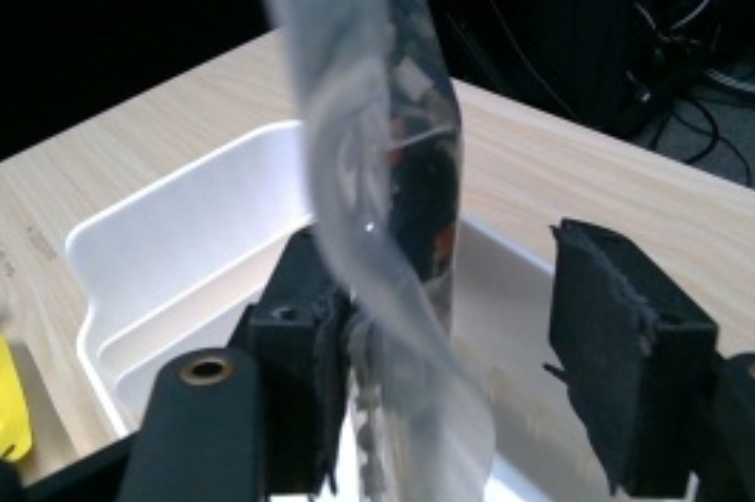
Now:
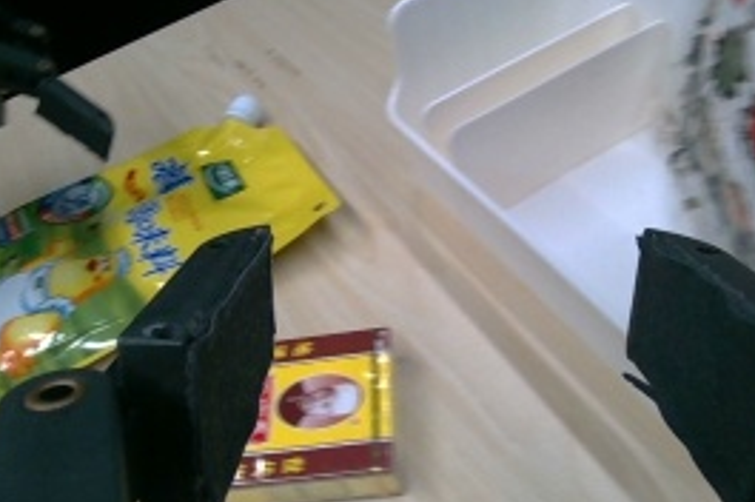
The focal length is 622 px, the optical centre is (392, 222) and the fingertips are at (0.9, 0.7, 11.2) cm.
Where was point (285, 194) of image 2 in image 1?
out of view
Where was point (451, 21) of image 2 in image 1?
[147, 236]
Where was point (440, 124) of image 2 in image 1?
[120, 361]
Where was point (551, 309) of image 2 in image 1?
out of view
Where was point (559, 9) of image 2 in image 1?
[265, 214]
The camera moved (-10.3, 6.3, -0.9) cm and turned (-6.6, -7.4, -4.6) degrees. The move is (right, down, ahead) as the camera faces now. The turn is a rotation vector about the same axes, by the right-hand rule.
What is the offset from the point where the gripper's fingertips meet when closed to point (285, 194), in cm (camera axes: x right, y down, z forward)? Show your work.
Same point in image 1: out of view, so can't triangulate
Estimated depth: about 33.2 cm
Right of the camera = (x - centre x) * depth / focal length = (285 - 392) * 33.2 / 622 = -5.7 cm
Down from the camera = (y - centre y) * depth / focal length = (194 - 222) * 33.2 / 622 = -1.5 cm
From the fingertips = (right, down, depth) - fingertips = (-5.7, -1.5, 33.2) - (0.9, 0.7, 11.2) = (-6.6, -2.2, 22.0) cm
Between the fingers? no
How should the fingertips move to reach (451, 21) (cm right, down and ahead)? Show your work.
Same point in image 1: (147, 236)
Lens distortion: small
Corrected for the turn = (147, 236) rotated by (6.6, 7.4, 4.6) degrees = (237, 149)
Disparity in x = 237 - 451 = -214 px
Pixels from centre = 237 - 392 = -155 px
Depth = (focal length * move right - pixels from centre * move ahead) / disparity = (622 * (-10.3) - (-155) * (-0.9)) / (-214) = (-6406.6 - 139.5) / (-214) = -6546.1 / (-214) = 30.6 cm
Right of the camera = (x - centre x) * depth / focal length = (451 - 392) * 30.6 / 622 = 2.9 cm
Down from the camera = (y - centre y) * depth / focal length = (21 - 222) * 30.6 / 622 = -9.9 cm
From the fingertips = (right, down, depth) - fingertips = (2.9, -9.9, 30.6) - (0.9, 0.7, 11.2) = (2.0, -10.6, 19.4) cm
Between the fingers? no
